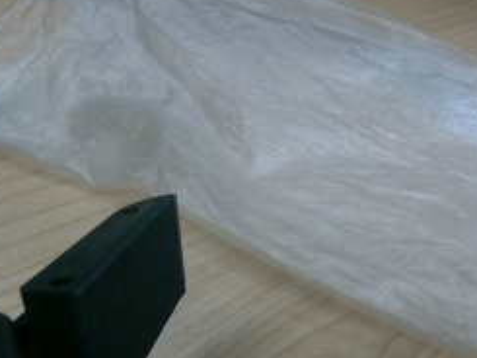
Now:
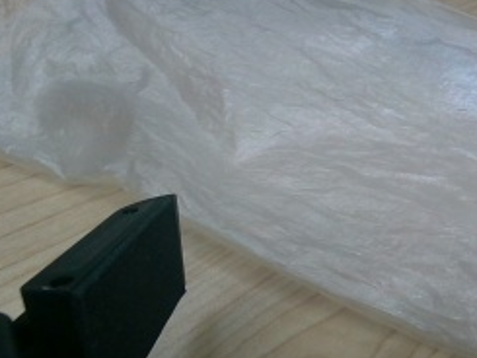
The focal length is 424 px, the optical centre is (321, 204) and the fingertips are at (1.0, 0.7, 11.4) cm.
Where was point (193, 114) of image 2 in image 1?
[215, 130]
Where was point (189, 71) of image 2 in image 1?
[212, 91]
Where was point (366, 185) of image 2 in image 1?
[374, 200]
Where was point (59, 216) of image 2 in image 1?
[86, 220]
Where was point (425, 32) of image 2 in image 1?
[426, 66]
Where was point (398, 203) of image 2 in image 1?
[402, 217]
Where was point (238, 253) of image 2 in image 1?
[257, 257]
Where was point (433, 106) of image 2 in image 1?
[433, 132]
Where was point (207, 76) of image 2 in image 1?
[228, 97]
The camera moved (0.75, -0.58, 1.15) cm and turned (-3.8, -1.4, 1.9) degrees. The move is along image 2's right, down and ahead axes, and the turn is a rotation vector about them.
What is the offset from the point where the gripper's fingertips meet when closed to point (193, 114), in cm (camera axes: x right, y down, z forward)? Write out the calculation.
Match in image 1: (215, 130)
Lens distortion: small
Corrected for the turn = (215, 130) rotated by (3.8, 1.4, -1.9) degrees = (222, 105)
Disparity in x = 222 - 193 = 29 px
Pixels from centre = 222 - 321 = -99 px
Depth = (focal length * move right - pixels from centre * move ahead) / disparity = (424 * 0.75 - (-99) * 1.15) / 29 = (318 - (-113.85)) / 29 = 431.85 / 29 = 14.9 cm
Right of the camera = (x - centre x) * depth / focal length = (193 - 321) * 14.9 / 424 = -4.5 cm
Down from the camera = (y - centre y) * depth / focal length = (114 - 204) * 14.9 / 424 = -3.2 cm
From the fingertips = (right, down, depth) - fingertips = (-4.5, -3.2, 14.9) - (1.0, 0.7, 11.4) = (-5.5, -3.9, 3.5) cm
Between the fingers? no
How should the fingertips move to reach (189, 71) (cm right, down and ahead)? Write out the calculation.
Match in image 1: (212, 91)
Lens distortion: small
Corrected for the turn = (212, 91) rotated by (3.8, 1.4, -1.9) degrees = (217, 65)
Disparity in x = 217 - 189 = 28 px
Pixels from centre = 217 - 321 = -104 px
Depth = (focal length * move right - pixels from centre * move ahead) / disparity = (424 * 0.75 - (-104) * 1.15) / 28 = (318 - (-119.6)) / 28 = 437.6 / 28 = 15.6 cm
Right of the camera = (x - centre x) * depth / focal length = (189 - 321) * 15.6 / 424 = -4.9 cm
Down from the camera = (y - centre y) * depth / focal length = (71 - 204) * 15.6 / 424 = -4.9 cm
From the fingertips = (right, down, depth) - fingertips = (-4.9, -4.9, 15.6) - (1.0, 0.7, 11.4) = (-5.9, -5.6, 4.2) cm
Between the fingers? no
